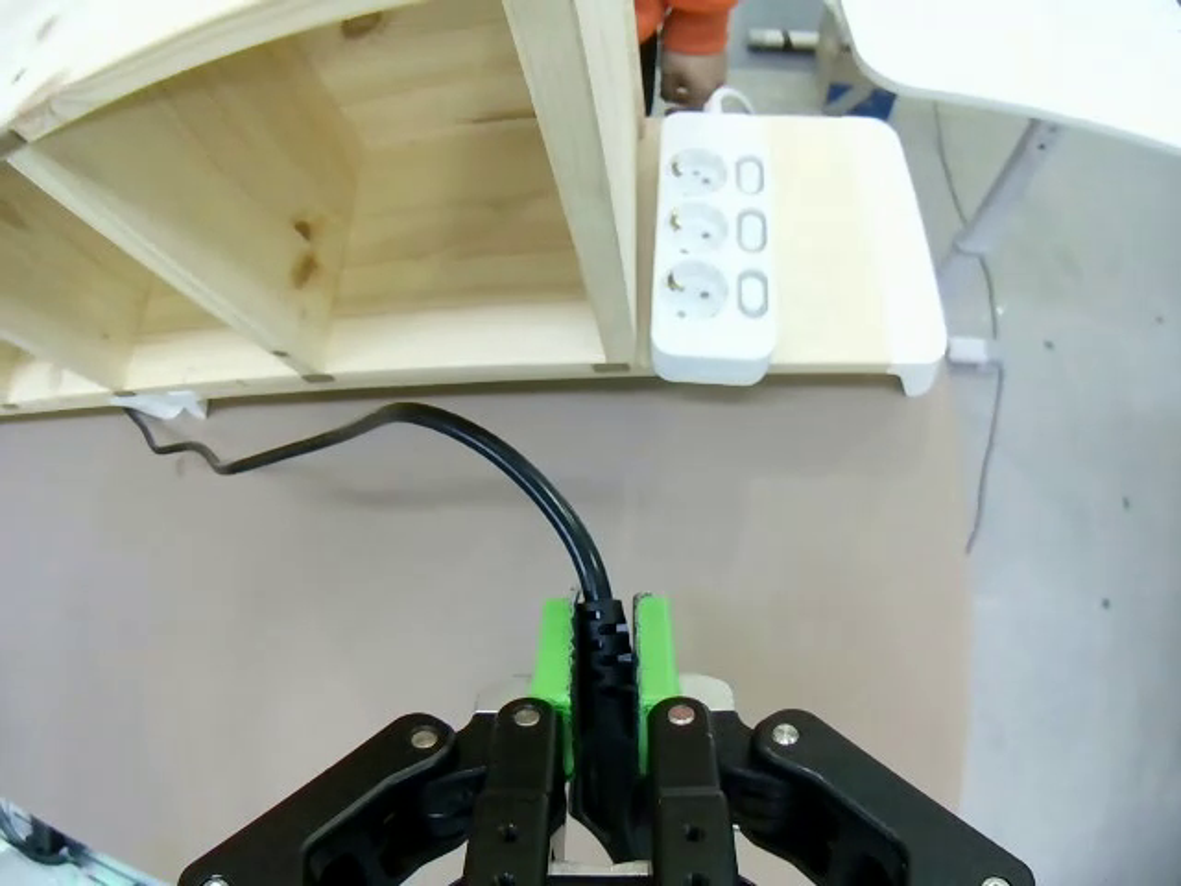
From the lens, the power strip at (715,327) is about 352 mm away.
The width across the power strip at (715,327) works out to 68 mm.
